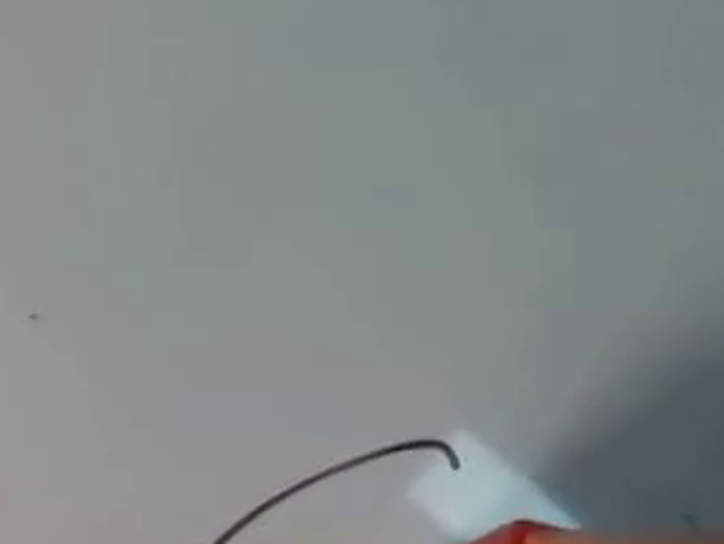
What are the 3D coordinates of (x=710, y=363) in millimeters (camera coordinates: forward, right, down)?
(276, 61, 16)

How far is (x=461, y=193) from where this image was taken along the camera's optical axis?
0.920ft

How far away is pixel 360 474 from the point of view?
260mm

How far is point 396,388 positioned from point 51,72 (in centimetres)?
8.4

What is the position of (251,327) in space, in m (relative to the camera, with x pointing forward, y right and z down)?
(0.266, -0.019, 0.010)

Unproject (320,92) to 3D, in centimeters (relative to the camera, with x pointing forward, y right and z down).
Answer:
(28.4, -0.8, -3.3)

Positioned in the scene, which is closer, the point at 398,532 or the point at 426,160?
the point at 398,532

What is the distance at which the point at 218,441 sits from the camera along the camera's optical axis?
10.18 inches

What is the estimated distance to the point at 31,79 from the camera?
27.7cm

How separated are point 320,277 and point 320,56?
0.043m

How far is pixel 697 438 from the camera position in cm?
27.1

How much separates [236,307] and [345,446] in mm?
31

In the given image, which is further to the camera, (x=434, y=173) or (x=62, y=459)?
(x=434, y=173)

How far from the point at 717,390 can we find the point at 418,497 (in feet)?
0.188

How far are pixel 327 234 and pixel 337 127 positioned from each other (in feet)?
0.069

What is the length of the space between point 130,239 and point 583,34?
0.095 meters

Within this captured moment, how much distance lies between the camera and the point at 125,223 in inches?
10.63

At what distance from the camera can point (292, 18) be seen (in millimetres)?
288

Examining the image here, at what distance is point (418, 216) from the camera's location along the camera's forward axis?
0.278m

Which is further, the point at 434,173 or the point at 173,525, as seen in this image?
the point at 434,173

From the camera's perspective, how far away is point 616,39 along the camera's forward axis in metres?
0.296
